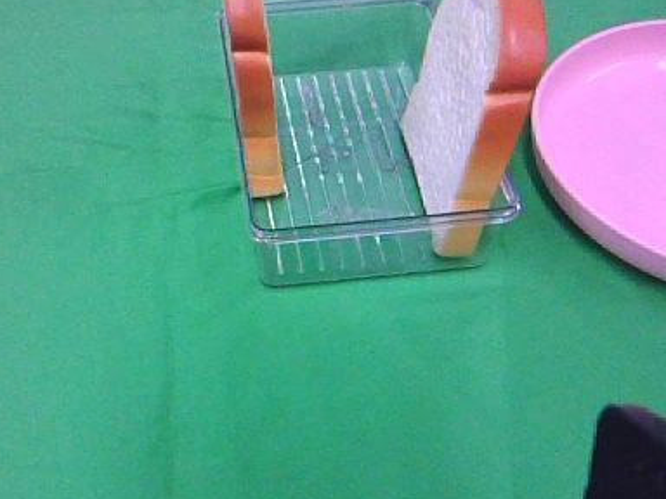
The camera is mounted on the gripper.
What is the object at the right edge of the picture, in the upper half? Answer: It is a round pink plate or shallow dish, only partly in view.
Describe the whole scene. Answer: A clear, ridged container sits on a green cloth with two toy-like slices of bread standing in it, one on each side. Part of a round pink dish is visible next to it. A dark shape, probably part of the gripper, pokes in at a lower corner.
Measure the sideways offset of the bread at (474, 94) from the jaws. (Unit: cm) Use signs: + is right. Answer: +10.8
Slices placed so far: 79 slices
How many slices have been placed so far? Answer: 79 slices
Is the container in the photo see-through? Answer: Yes, the container is made of clear material.
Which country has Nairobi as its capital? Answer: Kenya
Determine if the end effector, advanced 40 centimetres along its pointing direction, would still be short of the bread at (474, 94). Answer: no
